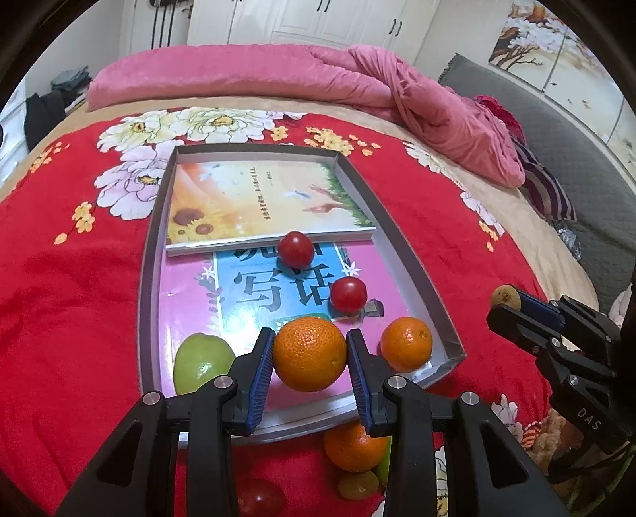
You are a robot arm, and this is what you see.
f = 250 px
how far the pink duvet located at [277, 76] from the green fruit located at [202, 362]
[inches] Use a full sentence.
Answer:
Measured point to point, the pink duvet located at [277, 76] and the green fruit located at [202, 362] are 26.0 in apart.
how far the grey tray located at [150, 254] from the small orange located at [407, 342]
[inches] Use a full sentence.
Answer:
Measured point to point, the grey tray located at [150, 254] and the small orange located at [407, 342] are 7.7 in apart.
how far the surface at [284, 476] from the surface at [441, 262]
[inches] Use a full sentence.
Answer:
Measured point to point, the surface at [284, 476] and the surface at [441, 262] are 10.9 in apart.
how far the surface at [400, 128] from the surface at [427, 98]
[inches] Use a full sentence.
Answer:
Measured point to point, the surface at [400, 128] and the surface at [427, 98] are 5.8 in apart.
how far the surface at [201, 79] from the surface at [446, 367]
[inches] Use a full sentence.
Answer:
Measured point to point, the surface at [201, 79] and the surface at [446, 367] are 28.0 in apart.
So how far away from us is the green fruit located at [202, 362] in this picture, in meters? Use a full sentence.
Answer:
In camera coordinates, the green fruit located at [202, 362] has a depth of 0.112 m.
